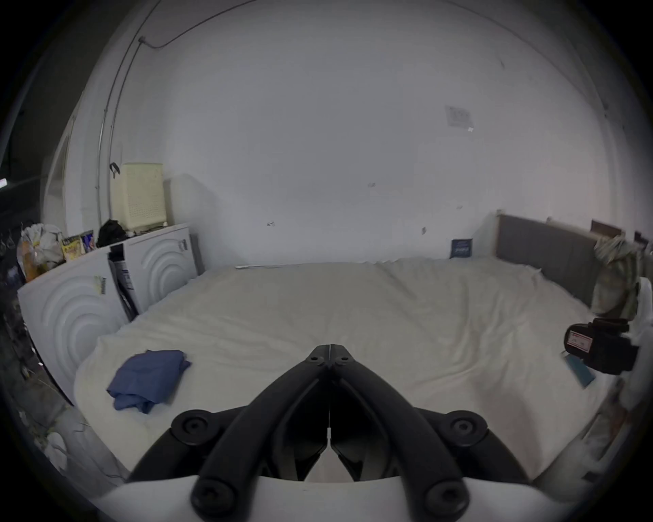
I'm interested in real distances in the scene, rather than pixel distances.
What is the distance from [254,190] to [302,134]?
469 mm

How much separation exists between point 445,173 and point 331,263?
3.073 feet

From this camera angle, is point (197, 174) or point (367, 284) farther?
point (197, 174)

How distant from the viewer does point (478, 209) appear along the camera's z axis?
104.8 cm

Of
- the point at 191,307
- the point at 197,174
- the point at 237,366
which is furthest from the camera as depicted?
the point at 197,174

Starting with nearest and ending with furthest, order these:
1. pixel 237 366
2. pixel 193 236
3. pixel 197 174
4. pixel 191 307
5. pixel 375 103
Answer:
pixel 237 366
pixel 191 307
pixel 375 103
pixel 197 174
pixel 193 236

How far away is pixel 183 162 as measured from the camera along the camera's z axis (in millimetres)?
1109

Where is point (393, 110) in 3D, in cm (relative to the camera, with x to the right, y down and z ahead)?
(41.6, -94.1, 92.2)

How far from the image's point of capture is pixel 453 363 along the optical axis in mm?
361

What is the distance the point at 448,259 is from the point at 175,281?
1.741 metres

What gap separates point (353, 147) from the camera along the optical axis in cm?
102.6

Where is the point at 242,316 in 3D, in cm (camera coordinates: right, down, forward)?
(-29.2, 19.1, 61.2)

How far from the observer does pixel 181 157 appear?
109.6cm

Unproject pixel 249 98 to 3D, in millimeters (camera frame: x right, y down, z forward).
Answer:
(-531, -1123, 948)

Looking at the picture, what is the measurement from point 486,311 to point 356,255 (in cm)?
82.3

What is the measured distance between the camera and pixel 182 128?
1.019 metres

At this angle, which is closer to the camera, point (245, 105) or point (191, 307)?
point (191, 307)

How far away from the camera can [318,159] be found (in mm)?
1067

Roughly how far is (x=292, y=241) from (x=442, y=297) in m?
0.916

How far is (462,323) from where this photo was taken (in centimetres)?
48.4

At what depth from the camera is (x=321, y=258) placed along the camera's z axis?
124.2 cm

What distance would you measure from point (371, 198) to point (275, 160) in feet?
2.122

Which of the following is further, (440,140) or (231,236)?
(231,236)
